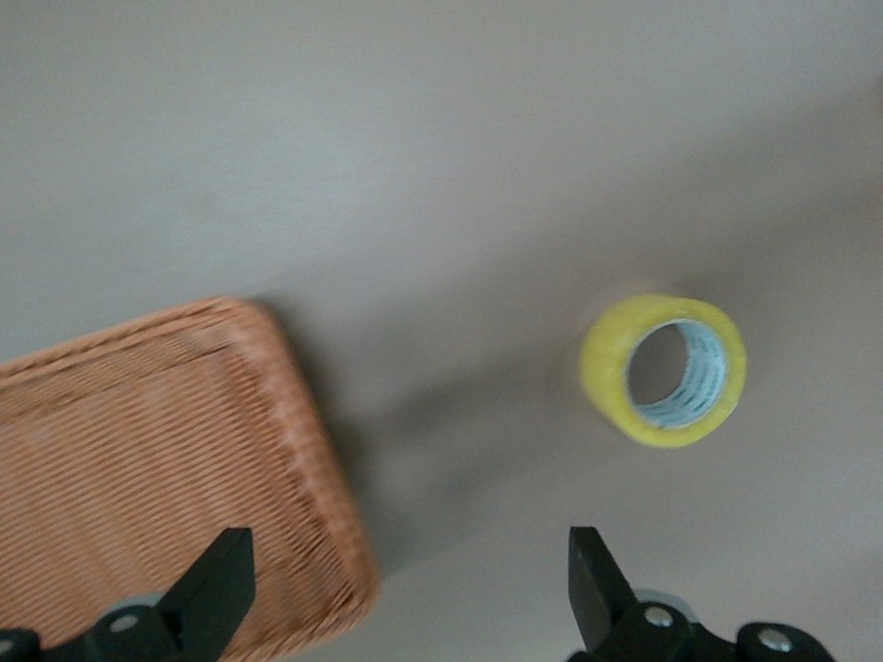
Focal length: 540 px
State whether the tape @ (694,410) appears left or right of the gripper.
The tape? right.
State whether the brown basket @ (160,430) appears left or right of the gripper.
The brown basket? left.
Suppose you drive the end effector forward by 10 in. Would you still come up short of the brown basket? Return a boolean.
False
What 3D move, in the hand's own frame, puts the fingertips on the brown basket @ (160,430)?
Move 7.6 in left, 0.9 in down and 8.4 in forward.
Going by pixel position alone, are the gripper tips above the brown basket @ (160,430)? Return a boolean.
False.
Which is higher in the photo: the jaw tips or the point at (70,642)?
The jaw tips are higher in the photo.
